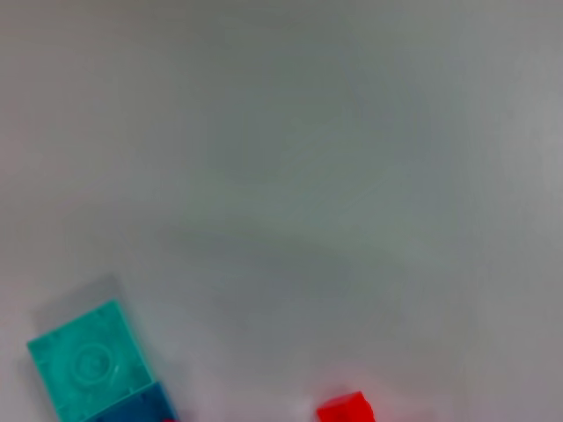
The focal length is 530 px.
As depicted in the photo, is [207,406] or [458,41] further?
[458,41]

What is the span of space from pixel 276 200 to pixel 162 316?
0.061 m

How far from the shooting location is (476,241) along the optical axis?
0.213 m

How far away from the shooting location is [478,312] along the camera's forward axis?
0.207 m

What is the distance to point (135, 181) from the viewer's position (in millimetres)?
207

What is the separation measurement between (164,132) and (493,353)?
0.152m

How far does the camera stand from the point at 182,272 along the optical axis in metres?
0.201

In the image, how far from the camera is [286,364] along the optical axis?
0.197m

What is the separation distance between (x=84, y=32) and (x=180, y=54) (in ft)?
0.128

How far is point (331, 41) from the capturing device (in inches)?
8.97

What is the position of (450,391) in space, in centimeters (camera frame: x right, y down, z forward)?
(6.4, 6.5, 20.0)

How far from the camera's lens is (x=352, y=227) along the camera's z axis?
210 millimetres

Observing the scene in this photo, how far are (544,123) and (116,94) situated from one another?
0.581ft

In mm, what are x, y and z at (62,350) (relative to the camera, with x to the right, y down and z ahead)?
(-72, 46, 182)

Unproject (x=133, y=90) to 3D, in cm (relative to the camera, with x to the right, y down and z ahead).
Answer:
(-5.7, -5.0, 21.5)

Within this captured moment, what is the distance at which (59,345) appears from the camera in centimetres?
18.3

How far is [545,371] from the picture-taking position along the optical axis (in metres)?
0.204

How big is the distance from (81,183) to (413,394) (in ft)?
0.483

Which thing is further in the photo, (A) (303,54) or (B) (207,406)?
(A) (303,54)

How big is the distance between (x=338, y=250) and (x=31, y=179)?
0.119 meters
